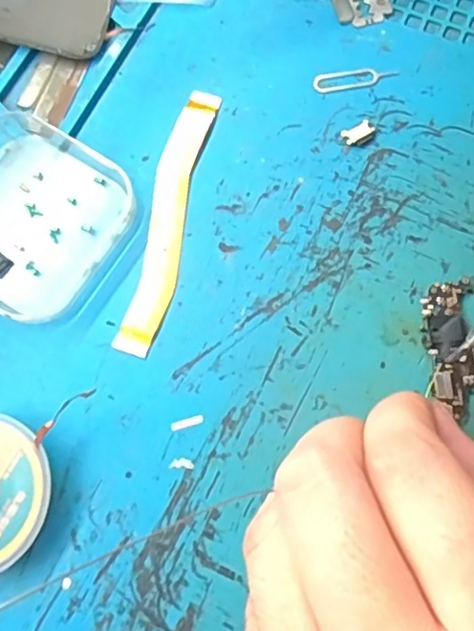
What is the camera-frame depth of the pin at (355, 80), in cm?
23.0
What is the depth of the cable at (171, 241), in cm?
21.5
